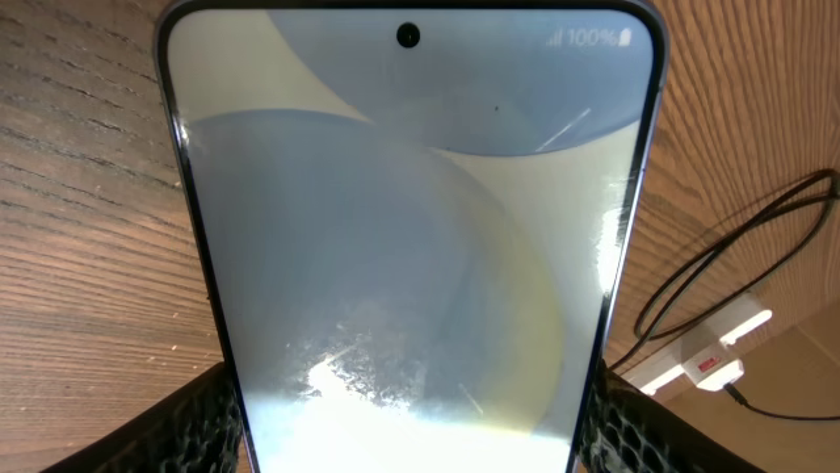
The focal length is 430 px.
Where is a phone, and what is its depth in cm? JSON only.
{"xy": [412, 135], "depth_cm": 6.5}
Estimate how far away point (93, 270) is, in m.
0.14
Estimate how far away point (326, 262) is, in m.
0.07
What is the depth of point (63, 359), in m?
0.16
